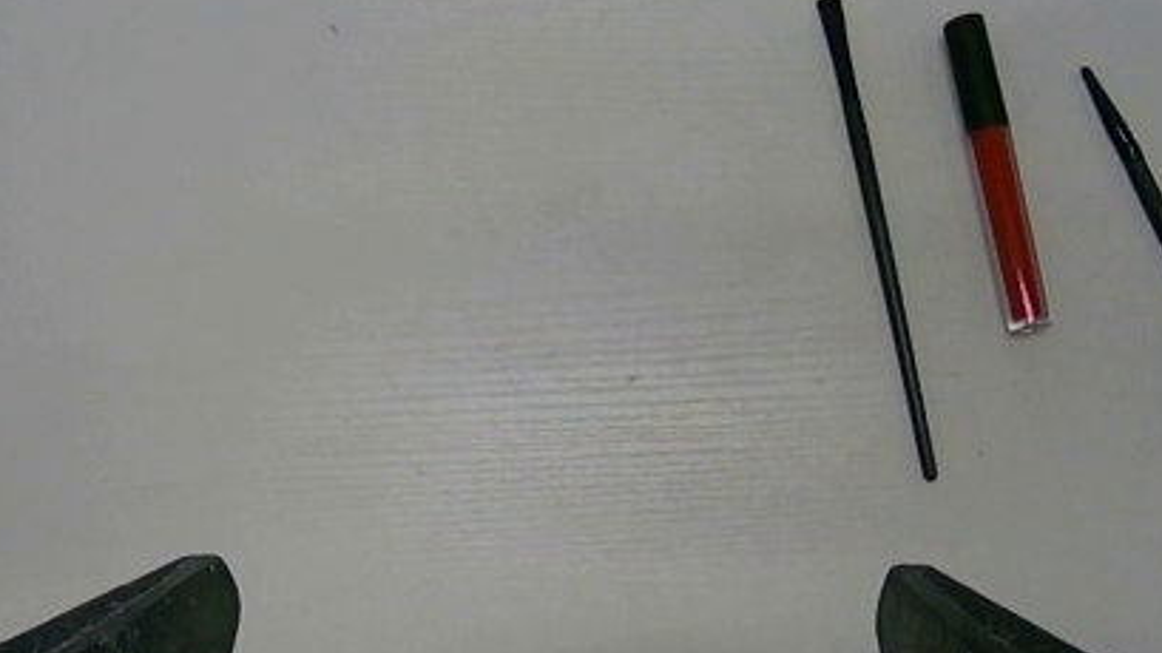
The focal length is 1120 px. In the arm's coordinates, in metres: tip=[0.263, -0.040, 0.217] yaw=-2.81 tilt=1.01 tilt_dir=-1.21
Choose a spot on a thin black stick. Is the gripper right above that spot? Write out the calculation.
Thin black stick: pixel (1129, 151)
Spot straight below the gripper: (605, 588)
Gap right in the picture ~ 0.166 m
Gap up in the picture ~ 0.139 m
Picture right, in the arm's axes = (cos(yaw), sin(yaw)) = (cos(-2.81), sin(-2.81)) = (-0.946, -0.326)
Picture up, in the arm's axes = (-sin(yaw), cos(yaw)) = (0.326, -0.946)
Move = gap right * picture right + gap up * picture up = 0.166 * (-0.946, -0.326) + 0.139 * (0.326, -0.946) = (-0.112, -0.186) m
Goal = tip + move = (0.263, -0.040) + (-0.112, -0.186) = (0.151, -0.226) m
Distance to move = sqrt((-0.112)**2 + (-0.186)**2) = 0.217 m
Lined up (within 0.02 m)? 0.217 >= 0.02, so no
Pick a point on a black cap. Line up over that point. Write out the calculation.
Black cap: pixel (970, 52)
Spot straight below the gripper: (605, 588)
Gap right in the picture ~ 0.115 m
Gap up in the picture ~ 0.169 m
Picture right, in the arm's axes = (cos(yaw), sin(yaw)) = (cos(-2.81), sin(-2.81)) = (-0.946, -0.326)
Picture up, in the arm's axes = (-sin(yaw), cos(yaw)) = (0.326, -0.946)
Move = gap right * picture right + gap up * picture up = 0.115 * (-0.946, -0.326) + 0.169 * (0.326, -0.946) = (-0.054, -0.197) m
Goal = tip + move = (0.263, -0.040) + (-0.054, -0.197) = (0.209, -0.237) m
Distance to move = sqrt((-0.054)**2 + (-0.197)**2) = 0.204 m
Already lined up (within 0.02 m)? 0.204 >= 0.02, so no
